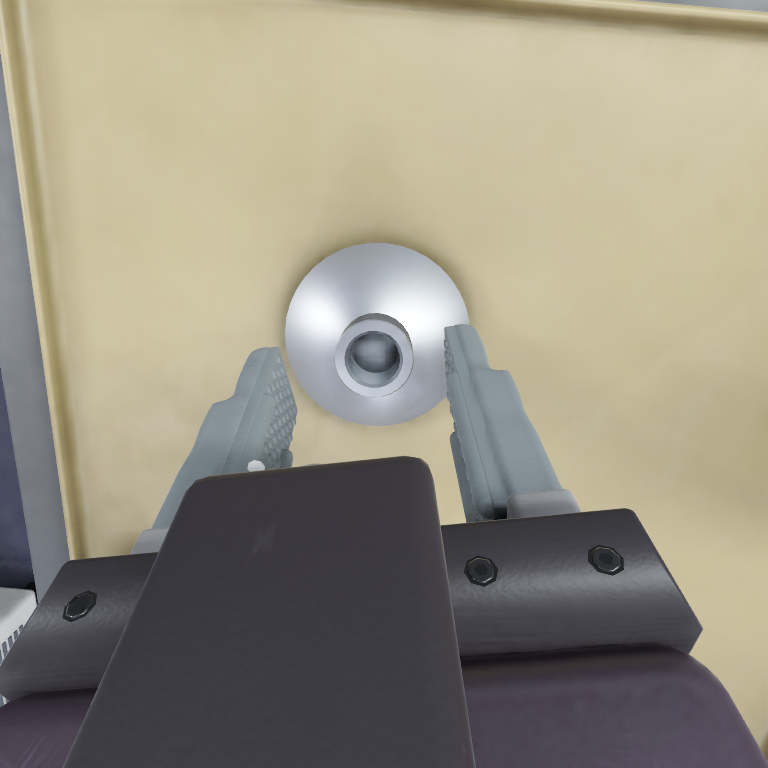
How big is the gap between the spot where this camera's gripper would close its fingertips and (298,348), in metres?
0.068

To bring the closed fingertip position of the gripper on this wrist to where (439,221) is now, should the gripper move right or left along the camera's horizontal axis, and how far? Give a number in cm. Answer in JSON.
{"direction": "right", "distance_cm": 3.2}

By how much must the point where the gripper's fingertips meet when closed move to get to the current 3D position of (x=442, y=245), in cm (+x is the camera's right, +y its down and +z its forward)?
(3.4, -6.1, 5.8)

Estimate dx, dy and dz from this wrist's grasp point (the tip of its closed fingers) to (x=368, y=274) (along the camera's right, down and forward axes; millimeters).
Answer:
(-1, -44, 43)

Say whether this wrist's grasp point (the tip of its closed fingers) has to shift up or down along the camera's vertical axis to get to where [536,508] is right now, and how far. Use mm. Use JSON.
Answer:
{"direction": "down", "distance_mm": 28}

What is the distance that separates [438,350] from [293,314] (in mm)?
71

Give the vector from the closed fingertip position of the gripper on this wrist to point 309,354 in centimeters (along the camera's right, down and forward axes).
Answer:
(-2.9, -0.9, 5.4)

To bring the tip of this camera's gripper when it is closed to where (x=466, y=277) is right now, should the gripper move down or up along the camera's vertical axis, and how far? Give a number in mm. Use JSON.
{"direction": "up", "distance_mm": 47}

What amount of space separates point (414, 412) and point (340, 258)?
8.2 cm

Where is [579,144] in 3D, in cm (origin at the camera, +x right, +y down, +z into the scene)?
(8.8, -10.7, 20.2)

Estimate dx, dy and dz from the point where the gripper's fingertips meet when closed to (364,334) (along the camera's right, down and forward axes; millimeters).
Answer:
(-2, -15, 19)

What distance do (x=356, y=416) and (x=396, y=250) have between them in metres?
0.082

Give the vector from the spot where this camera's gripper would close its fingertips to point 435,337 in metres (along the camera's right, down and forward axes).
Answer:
(0.029, -0.016, 0.047)

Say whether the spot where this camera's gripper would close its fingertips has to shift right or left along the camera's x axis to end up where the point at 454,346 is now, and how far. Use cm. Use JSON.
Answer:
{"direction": "right", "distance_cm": 2.7}

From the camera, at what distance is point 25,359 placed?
240 mm

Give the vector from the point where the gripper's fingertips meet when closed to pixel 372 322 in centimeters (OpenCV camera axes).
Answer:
(0.2, -1.9, 1.7)

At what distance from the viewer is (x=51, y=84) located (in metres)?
0.200

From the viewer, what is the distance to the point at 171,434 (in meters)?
0.247

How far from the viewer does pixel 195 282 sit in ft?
0.732

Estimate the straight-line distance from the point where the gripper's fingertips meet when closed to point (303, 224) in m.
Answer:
0.096
